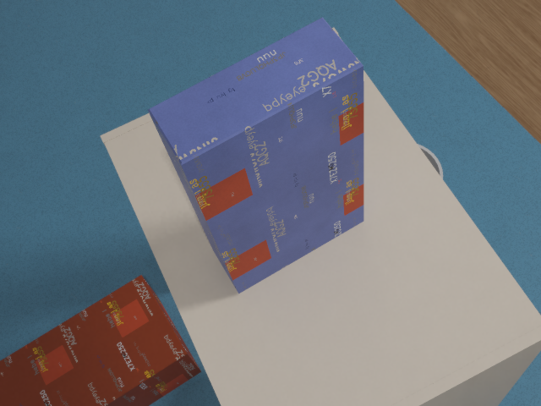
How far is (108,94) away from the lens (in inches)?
35.53

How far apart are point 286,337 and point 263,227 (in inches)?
3.07

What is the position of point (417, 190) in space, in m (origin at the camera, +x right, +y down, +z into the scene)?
(0.095, -0.008, 0.462)

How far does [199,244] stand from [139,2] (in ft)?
1.98

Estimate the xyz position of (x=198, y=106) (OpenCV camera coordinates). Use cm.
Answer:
(-3.2, -4.3, 31.7)

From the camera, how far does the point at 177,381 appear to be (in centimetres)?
70.5

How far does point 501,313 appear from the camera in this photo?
16.48 inches

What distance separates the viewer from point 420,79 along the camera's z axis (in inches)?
33.74

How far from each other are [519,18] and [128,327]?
138.7 cm

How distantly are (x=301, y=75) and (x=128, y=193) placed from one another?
20.8cm

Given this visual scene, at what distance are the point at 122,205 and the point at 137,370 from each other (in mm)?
229

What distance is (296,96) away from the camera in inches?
12.31

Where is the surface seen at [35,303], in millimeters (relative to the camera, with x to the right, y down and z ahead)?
(-258, 110, 780)

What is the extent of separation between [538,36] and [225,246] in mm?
1513

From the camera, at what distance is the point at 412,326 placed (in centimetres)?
42.1

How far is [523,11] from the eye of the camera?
1.72 m

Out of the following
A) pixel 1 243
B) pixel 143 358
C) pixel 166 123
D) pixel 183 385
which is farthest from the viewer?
pixel 1 243

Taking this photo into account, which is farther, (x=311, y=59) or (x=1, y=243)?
(x=1, y=243)

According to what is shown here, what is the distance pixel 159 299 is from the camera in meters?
0.76

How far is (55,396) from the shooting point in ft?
2.16

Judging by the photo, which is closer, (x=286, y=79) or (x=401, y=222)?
(x=286, y=79)

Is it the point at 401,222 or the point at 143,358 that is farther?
the point at 143,358

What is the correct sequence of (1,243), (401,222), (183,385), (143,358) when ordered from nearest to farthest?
(401,222)
(143,358)
(183,385)
(1,243)
